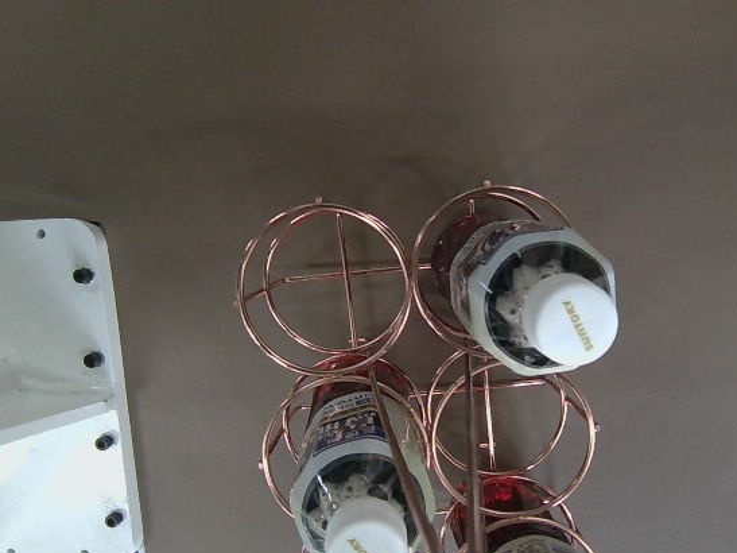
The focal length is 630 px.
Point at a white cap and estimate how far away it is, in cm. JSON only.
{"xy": [567, 316], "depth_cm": 23.1}
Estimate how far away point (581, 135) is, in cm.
41.0
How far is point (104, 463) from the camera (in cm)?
46.6
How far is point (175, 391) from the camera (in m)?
0.464
